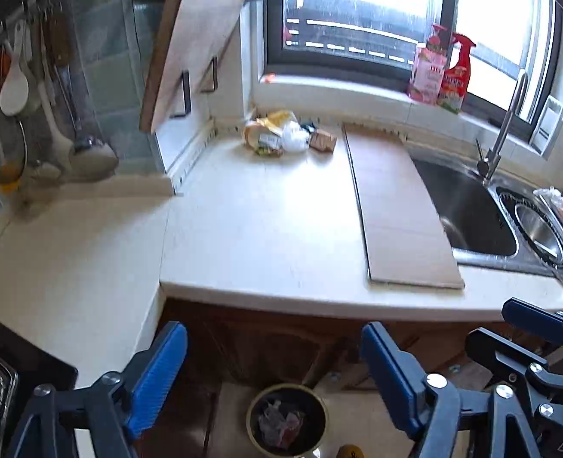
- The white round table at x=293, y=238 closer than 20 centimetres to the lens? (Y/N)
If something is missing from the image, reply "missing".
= missing
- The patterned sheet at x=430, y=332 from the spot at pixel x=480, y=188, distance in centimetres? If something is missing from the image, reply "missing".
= missing
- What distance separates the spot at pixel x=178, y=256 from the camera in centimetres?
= 38.9
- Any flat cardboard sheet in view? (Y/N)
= Y
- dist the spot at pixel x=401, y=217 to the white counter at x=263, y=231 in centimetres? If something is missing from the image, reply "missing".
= 24.4
